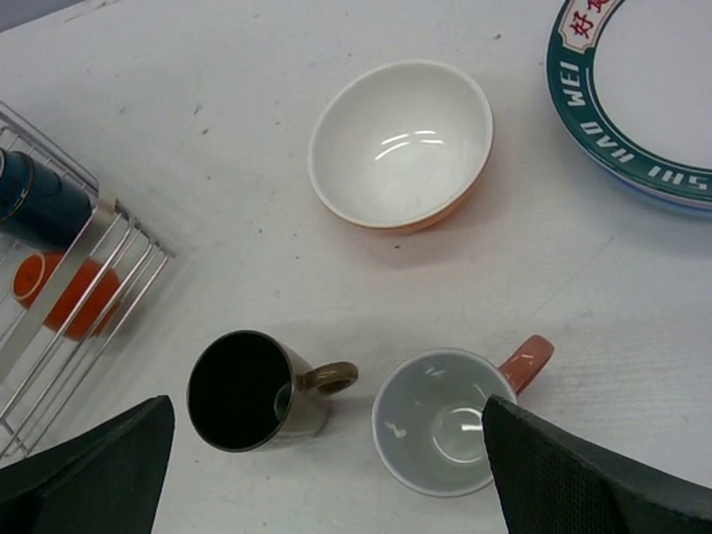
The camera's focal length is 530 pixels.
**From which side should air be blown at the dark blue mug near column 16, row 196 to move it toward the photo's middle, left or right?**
Left

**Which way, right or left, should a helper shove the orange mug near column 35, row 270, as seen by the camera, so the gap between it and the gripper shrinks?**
Right

